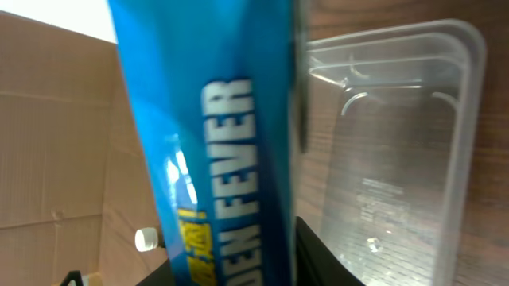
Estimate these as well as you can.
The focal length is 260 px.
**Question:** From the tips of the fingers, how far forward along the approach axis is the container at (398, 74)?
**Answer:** ~16.3 cm

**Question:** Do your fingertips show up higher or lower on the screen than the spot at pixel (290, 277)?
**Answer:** higher

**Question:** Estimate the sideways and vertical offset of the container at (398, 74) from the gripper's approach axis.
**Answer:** 13.0 cm right, then 3.1 cm up

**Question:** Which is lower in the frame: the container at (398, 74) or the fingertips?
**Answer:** the fingertips

